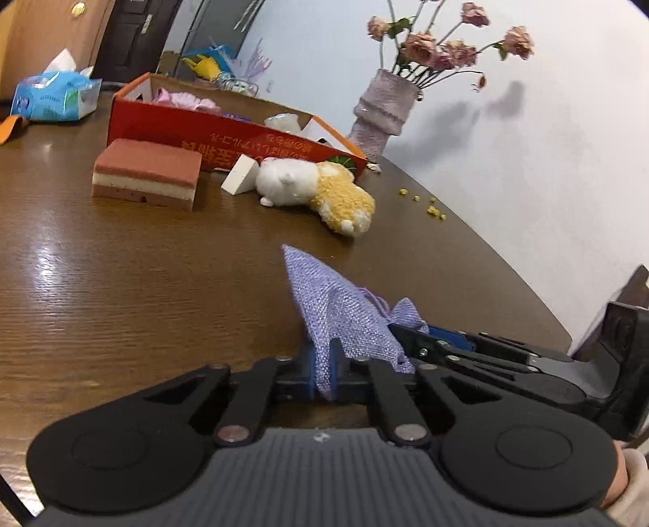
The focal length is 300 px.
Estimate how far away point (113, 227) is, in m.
0.19
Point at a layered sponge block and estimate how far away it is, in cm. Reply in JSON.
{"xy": [146, 174], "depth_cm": 20.8}
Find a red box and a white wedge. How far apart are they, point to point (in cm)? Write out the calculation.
Red box: pixel (227, 142), depth ≈ 29.5 cm
White wedge: pixel (241, 180), depth ≈ 29.6 cm
Gap in the image plane ≈ 4.8 cm
Depth gap = 29.6 - 29.5 = 0.1 cm
Straight-line distance = √(gap in the image plane² + depth gap²) = √(4.8² + 0.1²) = 4.8 cm
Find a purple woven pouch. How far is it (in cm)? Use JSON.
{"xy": [336, 308], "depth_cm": 16.1}
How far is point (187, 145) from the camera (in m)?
0.28
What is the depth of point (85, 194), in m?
0.20
